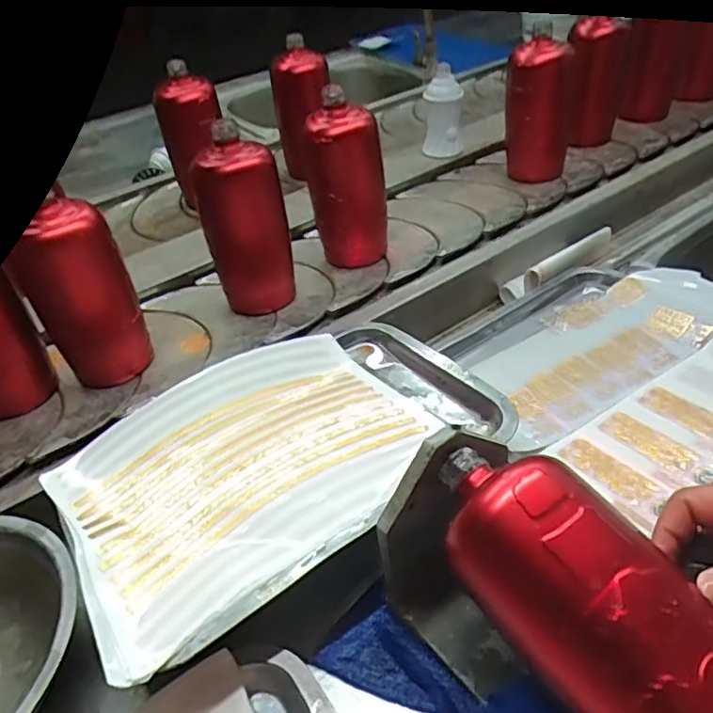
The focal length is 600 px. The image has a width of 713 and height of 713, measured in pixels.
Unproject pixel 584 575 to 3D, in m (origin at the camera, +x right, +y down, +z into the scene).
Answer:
(0.099, 0.095, 0.262)

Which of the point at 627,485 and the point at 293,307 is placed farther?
the point at 293,307

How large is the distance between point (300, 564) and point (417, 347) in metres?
0.225

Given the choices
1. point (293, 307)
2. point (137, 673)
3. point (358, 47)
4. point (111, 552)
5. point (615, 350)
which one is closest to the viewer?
point (137, 673)

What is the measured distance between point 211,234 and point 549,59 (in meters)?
0.587

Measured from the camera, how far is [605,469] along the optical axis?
1.487 feet

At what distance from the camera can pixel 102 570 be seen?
37.3 centimetres

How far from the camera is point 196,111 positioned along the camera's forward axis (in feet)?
2.642

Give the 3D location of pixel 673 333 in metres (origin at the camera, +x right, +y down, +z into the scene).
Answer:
(0.302, -0.022, 0.574)

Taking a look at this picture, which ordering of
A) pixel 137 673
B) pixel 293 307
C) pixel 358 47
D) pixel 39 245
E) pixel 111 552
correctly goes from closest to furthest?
1. pixel 137 673
2. pixel 111 552
3. pixel 39 245
4. pixel 293 307
5. pixel 358 47

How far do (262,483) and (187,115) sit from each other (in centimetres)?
58.7

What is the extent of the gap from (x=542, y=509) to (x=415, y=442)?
0.558 feet

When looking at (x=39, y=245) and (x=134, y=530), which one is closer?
(x=134, y=530)

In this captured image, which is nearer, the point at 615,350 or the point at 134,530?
the point at 134,530

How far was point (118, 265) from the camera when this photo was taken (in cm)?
54.2

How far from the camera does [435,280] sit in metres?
0.649

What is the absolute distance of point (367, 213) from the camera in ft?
2.203

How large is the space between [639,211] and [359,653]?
0.740m

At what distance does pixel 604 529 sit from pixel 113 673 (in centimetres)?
25.8

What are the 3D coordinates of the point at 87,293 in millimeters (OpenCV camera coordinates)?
(-238, -56, 535)

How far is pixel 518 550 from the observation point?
28.0 centimetres

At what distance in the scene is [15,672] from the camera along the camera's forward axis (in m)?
0.388

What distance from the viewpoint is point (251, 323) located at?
2.079 feet
